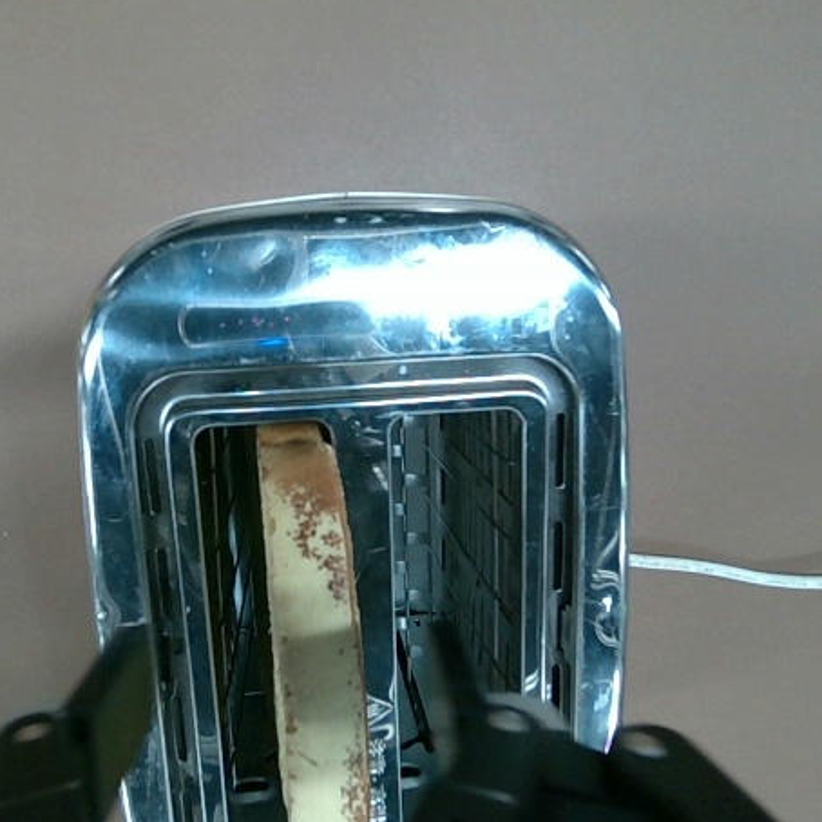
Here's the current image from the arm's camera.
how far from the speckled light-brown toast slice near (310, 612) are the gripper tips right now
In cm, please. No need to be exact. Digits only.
1
